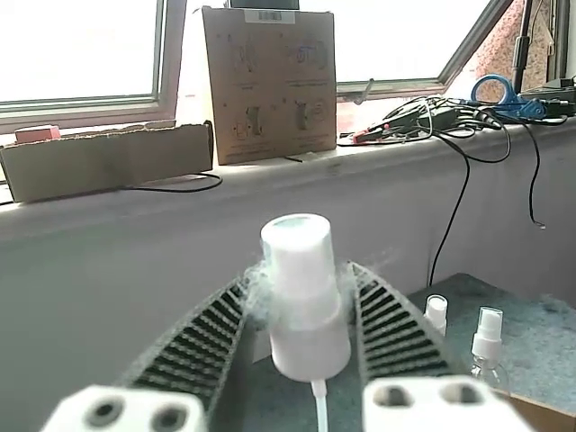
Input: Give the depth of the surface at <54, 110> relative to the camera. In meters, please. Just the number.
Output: 0.748
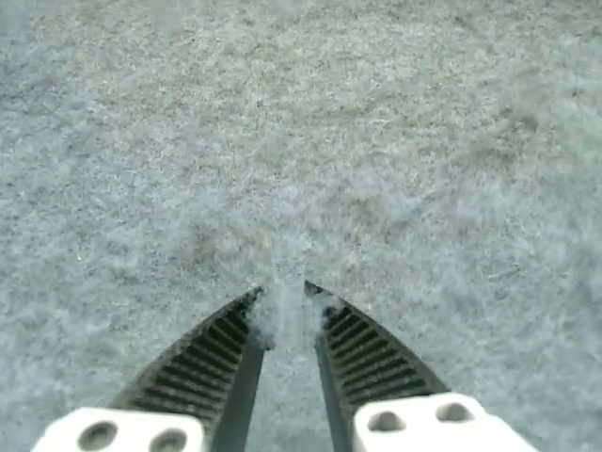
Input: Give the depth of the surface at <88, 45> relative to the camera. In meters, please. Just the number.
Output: 0.206
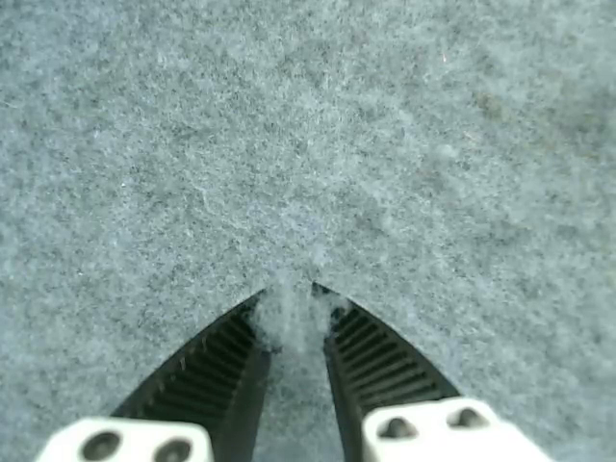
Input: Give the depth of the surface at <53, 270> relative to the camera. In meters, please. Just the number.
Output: 0.148
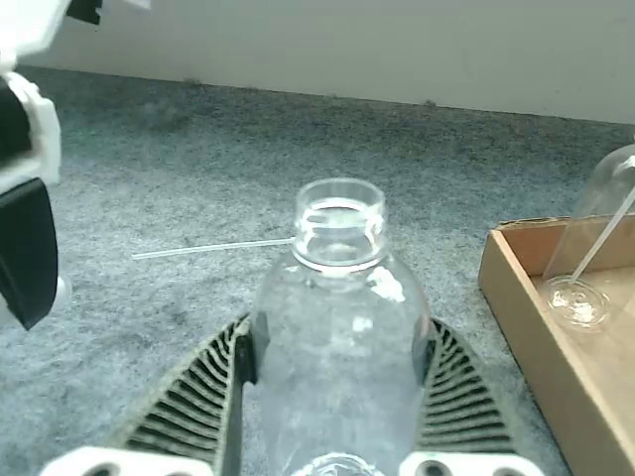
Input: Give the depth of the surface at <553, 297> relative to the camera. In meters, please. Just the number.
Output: 0.250
